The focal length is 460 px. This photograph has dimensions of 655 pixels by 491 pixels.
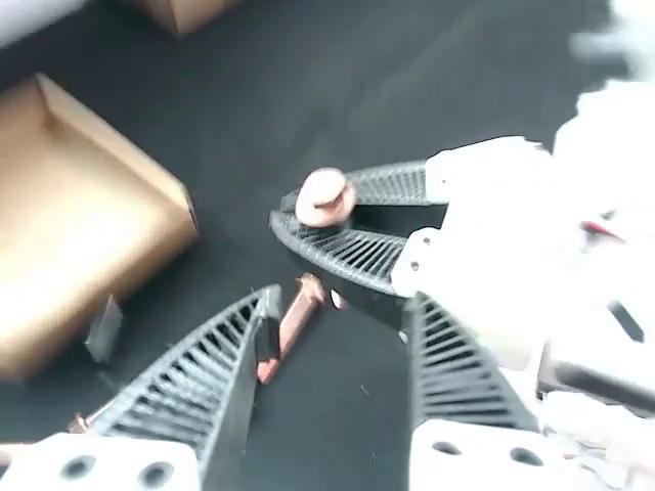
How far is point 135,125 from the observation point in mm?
402

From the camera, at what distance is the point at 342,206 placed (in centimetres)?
19.8

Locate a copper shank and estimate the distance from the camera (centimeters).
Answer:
(293, 322), 33.4 centimeters

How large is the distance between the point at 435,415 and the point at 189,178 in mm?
331

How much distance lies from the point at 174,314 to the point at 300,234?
0.542 ft

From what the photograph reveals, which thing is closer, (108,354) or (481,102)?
(108,354)

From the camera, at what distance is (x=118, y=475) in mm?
70

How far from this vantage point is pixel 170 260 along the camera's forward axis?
1.140 ft

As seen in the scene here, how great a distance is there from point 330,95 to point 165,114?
15.3 cm

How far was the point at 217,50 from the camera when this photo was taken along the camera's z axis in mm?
462

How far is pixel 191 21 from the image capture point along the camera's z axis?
0.476 meters

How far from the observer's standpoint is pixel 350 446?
29.9cm

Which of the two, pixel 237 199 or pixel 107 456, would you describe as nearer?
pixel 107 456

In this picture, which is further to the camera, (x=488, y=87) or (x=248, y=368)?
(x=488, y=87)

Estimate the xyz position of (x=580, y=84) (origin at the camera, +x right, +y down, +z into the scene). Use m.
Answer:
(0.279, -0.163, 0.499)

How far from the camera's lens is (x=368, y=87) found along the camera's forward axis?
18.10 inches

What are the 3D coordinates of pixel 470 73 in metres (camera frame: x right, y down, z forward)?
(0.158, -0.171, 0.490)

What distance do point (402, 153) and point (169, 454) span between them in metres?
0.378
